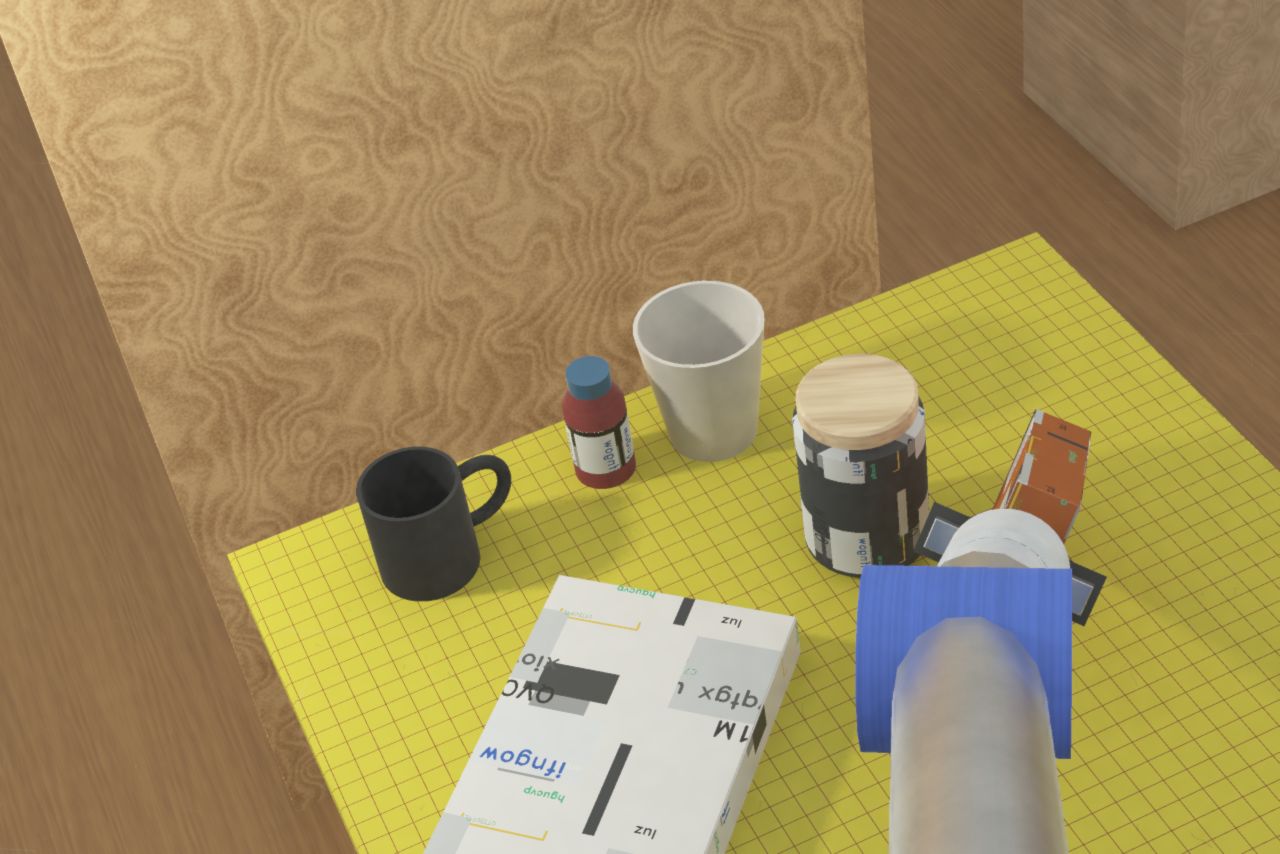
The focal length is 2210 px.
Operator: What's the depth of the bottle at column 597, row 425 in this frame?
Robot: The depth is 1.49 metres.
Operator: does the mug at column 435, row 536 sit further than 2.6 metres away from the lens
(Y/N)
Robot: N
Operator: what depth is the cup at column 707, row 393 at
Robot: Around 1.48 metres.
